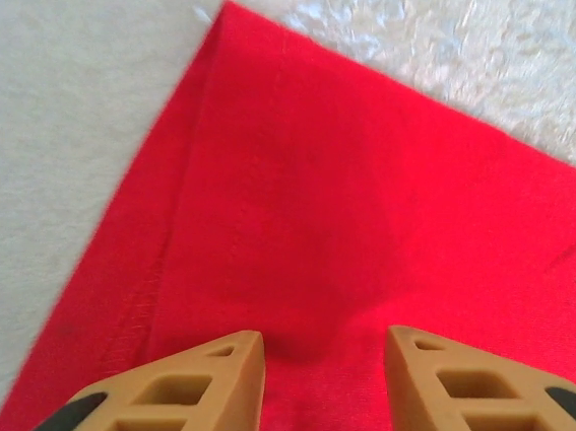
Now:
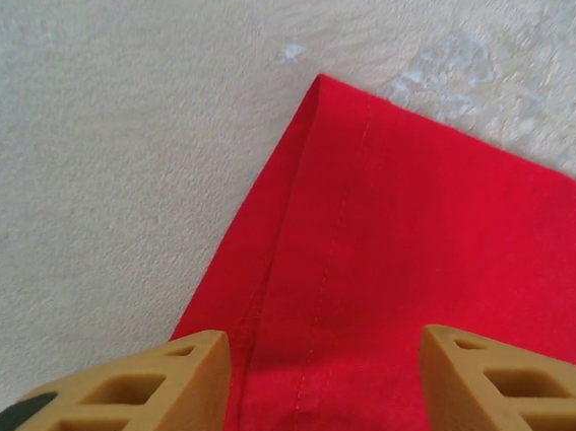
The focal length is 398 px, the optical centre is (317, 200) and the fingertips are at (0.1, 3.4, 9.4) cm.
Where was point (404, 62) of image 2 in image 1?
out of view
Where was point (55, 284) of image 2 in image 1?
out of view
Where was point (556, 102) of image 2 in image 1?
[473, 47]
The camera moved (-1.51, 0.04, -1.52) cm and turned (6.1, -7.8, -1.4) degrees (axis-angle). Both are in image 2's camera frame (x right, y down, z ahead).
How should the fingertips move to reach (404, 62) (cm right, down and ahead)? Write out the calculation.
In image 1: out of view, so can't triangulate
Depth ≈ 11.6 cm
Right of the camera = (x - centre x) * depth / focal length = (404 - 317) * 11.6 / 398 = 2.5 cm
Down from the camera = (y - centre y) * depth / focal length = (62 - 200) * 11.6 / 398 = -4.0 cm
From the fingertips = (right, down, depth) - fingertips = (2.5, -4.0, 11.6) - (0.1, 3.4, 9.4) = (2.4, -7.4, 2.2) cm
Between the fingers? no
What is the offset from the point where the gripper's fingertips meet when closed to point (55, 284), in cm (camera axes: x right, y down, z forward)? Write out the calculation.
In image 1: out of view, so can't triangulate
Depth ≈ 10.0 cm
Right of the camera = (x - centre x) * depth / focal length = (55 - 317) * 10.0 / 398 = -6.6 cm
Down from the camera = (y - centre y) * depth / focal length = (284 - 200) * 10.0 / 398 = 2.1 cm
From the fingertips = (right, down, depth) - fingertips = (-6.6, 2.1, 10.0) - (0.1, 3.4, 9.4) = (-6.7, -1.3, 0.6) cm
Between the fingers? no
